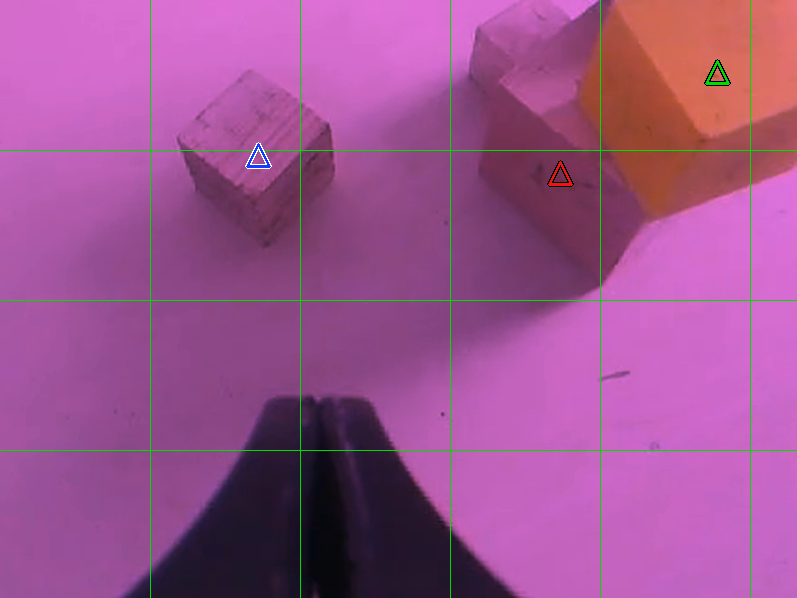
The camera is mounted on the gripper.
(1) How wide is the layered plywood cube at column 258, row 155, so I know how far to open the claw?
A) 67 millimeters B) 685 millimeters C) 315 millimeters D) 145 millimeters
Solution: A)
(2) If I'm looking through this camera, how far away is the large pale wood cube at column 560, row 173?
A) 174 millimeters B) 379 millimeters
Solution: B)
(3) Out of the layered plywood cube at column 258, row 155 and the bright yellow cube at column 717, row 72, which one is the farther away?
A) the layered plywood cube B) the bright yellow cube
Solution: A)
